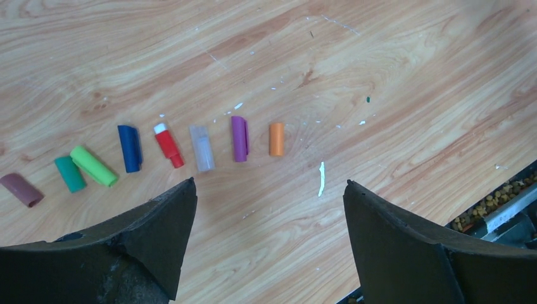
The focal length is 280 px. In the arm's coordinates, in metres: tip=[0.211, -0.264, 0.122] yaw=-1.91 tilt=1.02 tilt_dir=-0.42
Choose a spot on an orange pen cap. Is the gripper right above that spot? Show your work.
Orange pen cap: at (277, 126)
Going straight down, the gripper lands at: (254, 187)
Error right in the image: about 0.019 m
Error up in the image: about 0.057 m
Image right, in the arm's axes = (cos(yaw), sin(yaw)) = (cos(-1.91), sin(-1.91)) = (-0.333, -0.943)
Image up, in the arm's axes = (-sin(yaw), cos(yaw)) = (0.943, -0.333)
Move = error right * image right + error up * image up = 0.019 * (-0.333, -0.943) + 0.057 * (0.943, -0.333) = (0.047, -0.037) m
New position = tip + move = (0.211, -0.264) + (0.047, -0.037) = (0.258, -0.301) m
Distance to move = sqrt(0.047^2 + (-0.037)^2) = 0.060 m
Lined up (within 0.02 m)? 0.060 >= 0.02, so no
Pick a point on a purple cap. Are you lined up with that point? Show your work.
Purple cap: at (239, 123)
Going straight down, the gripper lands at: (254, 187)
Error right in the image: about -0.016 m
Error up in the image: about 0.057 m
Image right, in the arm's axes = (cos(yaw), sin(yaw)) = (cos(-1.91), sin(-1.91)) = (-0.333, -0.943)
Image up, in the arm's axes = (-sin(yaw), cos(yaw)) = (0.943, -0.333)
Move = error right * image right + error up * image up = -0.016 * (-0.333, -0.943) + 0.057 * (0.943, -0.333) = (0.059, -0.004) m
New position = tip + move = (0.211, -0.264) + (0.059, -0.004) = (0.270, -0.268) m
Distance to move = sqrt(0.059^2 + (-0.004)^2) = 0.059 m
Lined up (within 0.02 m)? 0.059 >= 0.02, so no
